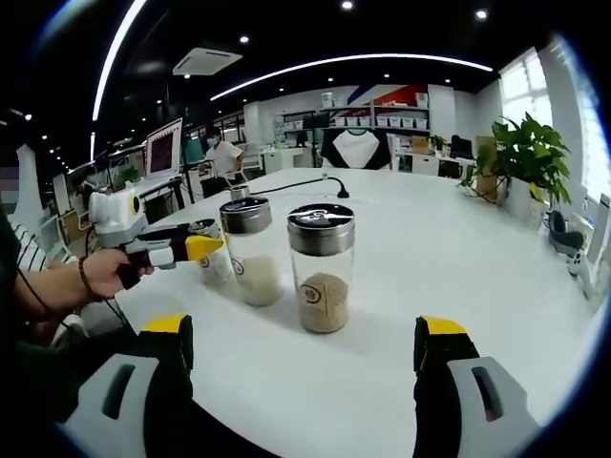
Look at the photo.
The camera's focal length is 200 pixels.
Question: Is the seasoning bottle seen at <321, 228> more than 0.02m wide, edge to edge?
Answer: yep

